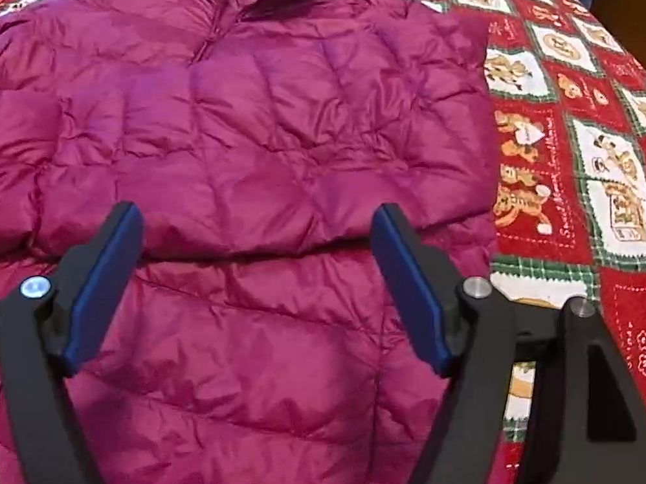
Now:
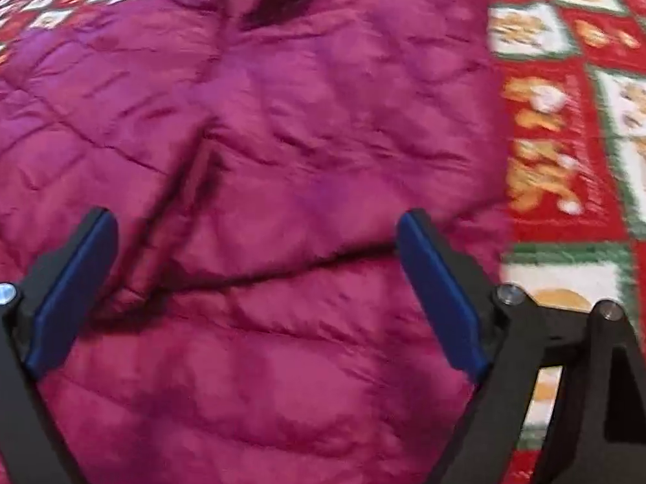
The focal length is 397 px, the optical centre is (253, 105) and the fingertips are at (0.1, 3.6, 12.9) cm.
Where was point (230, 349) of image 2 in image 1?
[227, 327]
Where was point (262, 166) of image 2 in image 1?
[263, 150]
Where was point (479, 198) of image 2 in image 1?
[471, 207]
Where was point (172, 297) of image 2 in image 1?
[161, 268]
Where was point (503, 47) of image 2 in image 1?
[489, 83]
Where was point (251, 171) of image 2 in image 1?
[252, 153]
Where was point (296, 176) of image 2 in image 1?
[297, 165]
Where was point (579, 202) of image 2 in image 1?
[552, 226]
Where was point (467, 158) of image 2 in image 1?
[463, 170]
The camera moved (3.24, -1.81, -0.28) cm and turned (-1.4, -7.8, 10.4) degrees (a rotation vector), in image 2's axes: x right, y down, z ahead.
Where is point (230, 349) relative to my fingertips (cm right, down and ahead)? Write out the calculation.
Same point in image 1: (227, 327)
Lens distortion: significant, but it mostly cancels in the depth
With the camera's turn undone = (227, 327) rotated by (1.4, 7.8, -10.4) degrees = (320, 312)
Disparity in x = 320 - 230 = 90 px
Pixels from centre = 320 - 253 = 67 px
Depth = (focal length * move right - pixels from centre * move ahead) / disparity = (397 * 3.24 - 67 * (-0.28)) / 90 = (1286.28 - (-18.76)) / 90 = 1305.04 / 90 = 14.5 cm
Right of the camera: about -1.0 cm
Down from the camera: about 10.3 cm
From the fingertips = (right, down, depth) - fingertips = (-1.0, 10.3, 14.5) - (0.1, 3.6, 12.9) = (-1.1, 6.7, 1.6) cm
Would the fingertips close on that exact spot? no
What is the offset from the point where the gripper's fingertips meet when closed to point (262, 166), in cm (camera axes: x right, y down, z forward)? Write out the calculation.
Same point in image 1: (263, 150)
Lens distortion: small
With the camera's turn undone = (263, 150) rotated by (1.4, 7.8, -10.4) degrees = (324, 133)
Disparity in x = 324 - 262 = 62 px
Pixels from centre = 324 - 253 = 71 px
Depth = (focal length * move right - pixels from centre * move ahead) / disparity = (397 * 3.24 - 71 * (-0.28)) / 62 = (1286.28 - (-19.88)) / 62 = 1306.16 / 62 = 21.1 cm
Right of the camera = (x - centre x) * depth / focal length = (262 - 253) * 21.1 / 397 = 0.5 cm
Down from the camera = (y - centre y) * depth / focal length = (166 - 105) * 21.1 / 397 = 3.2 cm
From the fingertips = (right, down, depth) - fingertips = (0.5, 3.2, 21.1) - (0.1, 3.6, 12.9) = (0.4, -0.4, 8.2) cm
Would the fingertips close on that exact spot? no
